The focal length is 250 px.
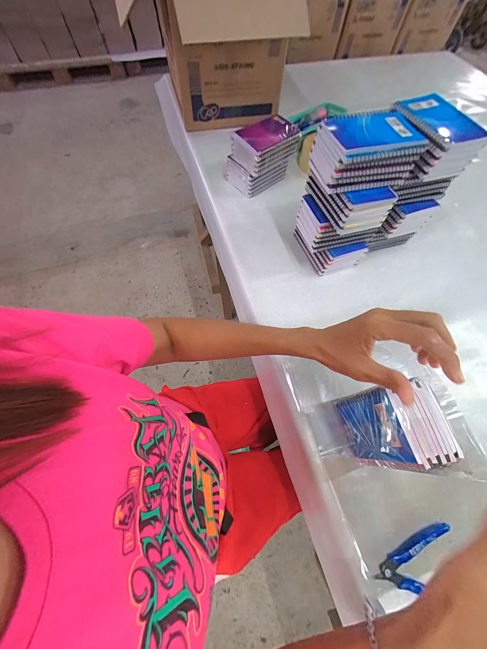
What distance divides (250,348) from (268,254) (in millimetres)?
273

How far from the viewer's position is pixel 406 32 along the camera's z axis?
906mm

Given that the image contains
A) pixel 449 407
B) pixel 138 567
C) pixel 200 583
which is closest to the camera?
pixel 138 567

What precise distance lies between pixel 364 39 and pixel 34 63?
1952 millimetres

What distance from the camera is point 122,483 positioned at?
194mm

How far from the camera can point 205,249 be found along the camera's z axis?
1.24 metres

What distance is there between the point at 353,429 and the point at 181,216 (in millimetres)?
1483

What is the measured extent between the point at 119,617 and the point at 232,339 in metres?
0.25

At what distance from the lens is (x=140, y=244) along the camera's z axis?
54.79 inches

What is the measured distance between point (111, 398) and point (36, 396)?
0.07 metres

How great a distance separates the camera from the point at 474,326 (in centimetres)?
48.0

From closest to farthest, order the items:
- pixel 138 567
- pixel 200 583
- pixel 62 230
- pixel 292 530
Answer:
pixel 138 567, pixel 200 583, pixel 292 530, pixel 62 230

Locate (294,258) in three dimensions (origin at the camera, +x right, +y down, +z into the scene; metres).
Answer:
(0.111, -0.141, 0.531)

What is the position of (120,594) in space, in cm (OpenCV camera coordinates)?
(-8.1, 17.9, 16.3)

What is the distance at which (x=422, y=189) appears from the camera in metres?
0.42

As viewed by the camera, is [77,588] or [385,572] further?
[385,572]

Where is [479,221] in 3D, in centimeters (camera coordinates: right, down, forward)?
(56.1, -24.4, 58.5)

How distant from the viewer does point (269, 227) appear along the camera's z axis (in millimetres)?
554

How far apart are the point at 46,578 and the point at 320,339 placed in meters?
0.27

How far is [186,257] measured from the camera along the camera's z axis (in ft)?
4.56

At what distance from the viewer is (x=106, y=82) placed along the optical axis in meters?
1.52

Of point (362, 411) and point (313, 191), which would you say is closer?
point (362, 411)

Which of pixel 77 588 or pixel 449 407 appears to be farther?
pixel 449 407
